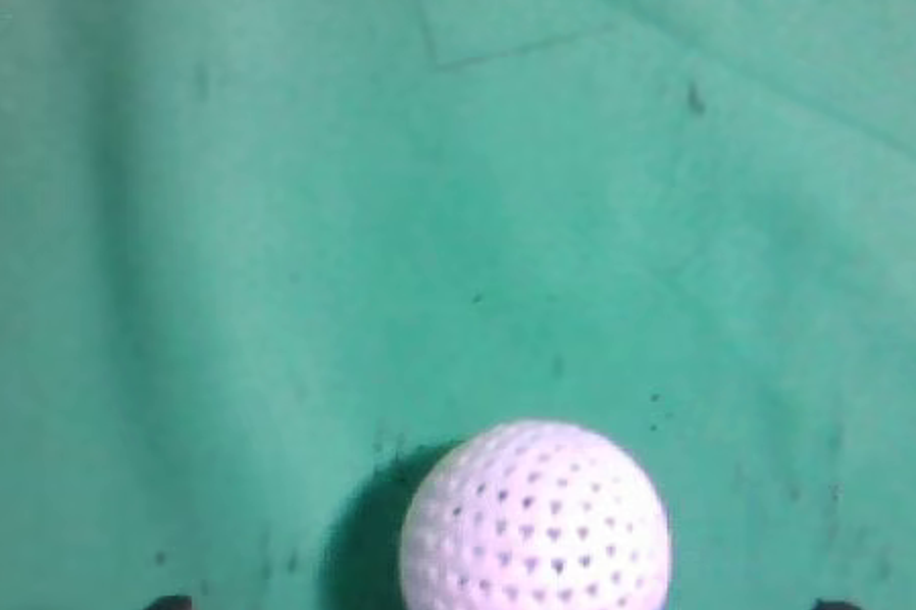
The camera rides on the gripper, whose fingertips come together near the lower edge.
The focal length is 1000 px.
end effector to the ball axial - 18 millimeters
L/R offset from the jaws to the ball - Right by 6 millimeters
